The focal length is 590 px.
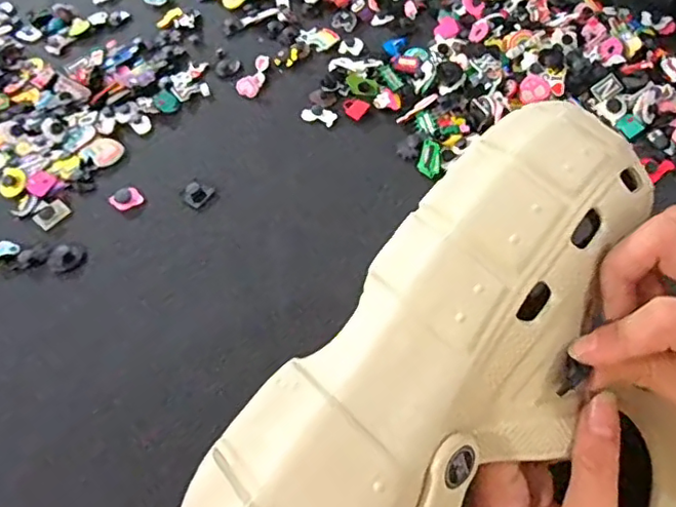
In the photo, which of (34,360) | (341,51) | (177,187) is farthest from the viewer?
(341,51)

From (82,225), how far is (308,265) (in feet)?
0.65

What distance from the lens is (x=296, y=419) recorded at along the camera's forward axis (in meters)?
0.23

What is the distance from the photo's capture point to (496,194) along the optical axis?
0.23 m

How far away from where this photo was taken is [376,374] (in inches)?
8.96

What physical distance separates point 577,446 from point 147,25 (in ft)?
2.06

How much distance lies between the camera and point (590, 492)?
0.24m

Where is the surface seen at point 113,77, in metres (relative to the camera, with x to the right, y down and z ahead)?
(-0.226, -0.184, 0.622)

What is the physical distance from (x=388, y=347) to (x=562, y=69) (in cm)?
40.7

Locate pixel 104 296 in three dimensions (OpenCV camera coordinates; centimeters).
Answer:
(-17.8, 2.8, 50.6)

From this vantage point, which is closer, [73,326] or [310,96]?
[73,326]

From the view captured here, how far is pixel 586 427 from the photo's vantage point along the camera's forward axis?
247 mm

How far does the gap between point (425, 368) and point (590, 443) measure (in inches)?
3.22

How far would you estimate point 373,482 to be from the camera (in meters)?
0.22

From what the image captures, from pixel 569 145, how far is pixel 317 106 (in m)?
0.37

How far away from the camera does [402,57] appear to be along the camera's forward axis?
0.57 m

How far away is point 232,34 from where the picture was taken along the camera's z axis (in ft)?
2.13

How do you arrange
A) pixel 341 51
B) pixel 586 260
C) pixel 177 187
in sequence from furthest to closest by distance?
1. pixel 341 51
2. pixel 177 187
3. pixel 586 260

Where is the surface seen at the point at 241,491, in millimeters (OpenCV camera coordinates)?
(-30, 78, 225)

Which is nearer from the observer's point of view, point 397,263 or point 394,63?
point 397,263

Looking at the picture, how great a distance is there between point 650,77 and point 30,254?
22.30 inches

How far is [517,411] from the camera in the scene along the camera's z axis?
9.43 inches

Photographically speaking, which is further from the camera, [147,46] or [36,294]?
[147,46]
